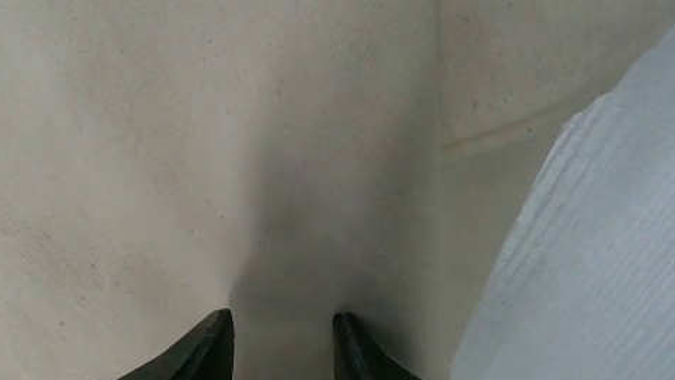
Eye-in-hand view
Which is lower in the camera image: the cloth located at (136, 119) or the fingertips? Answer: the fingertips
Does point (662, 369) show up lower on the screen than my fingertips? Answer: yes
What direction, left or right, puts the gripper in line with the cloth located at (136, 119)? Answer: left
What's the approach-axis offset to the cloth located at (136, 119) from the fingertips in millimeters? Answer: 33
